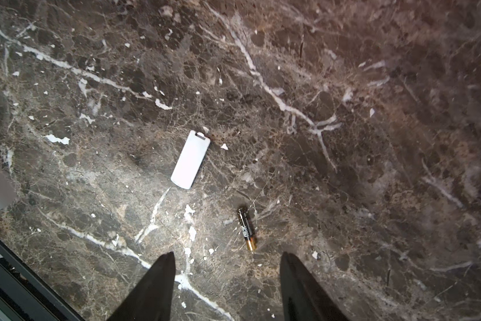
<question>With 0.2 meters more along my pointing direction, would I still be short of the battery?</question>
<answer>No.</answer>
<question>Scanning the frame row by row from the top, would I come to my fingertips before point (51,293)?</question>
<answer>Yes.</answer>
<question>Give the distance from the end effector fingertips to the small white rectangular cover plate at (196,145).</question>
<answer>Around 0.137 meters to the small white rectangular cover plate.</answer>
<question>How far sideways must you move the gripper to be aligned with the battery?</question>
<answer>Probably 0.026 meters right.</answer>
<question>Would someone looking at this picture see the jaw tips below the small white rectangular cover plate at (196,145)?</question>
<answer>Yes.</answer>
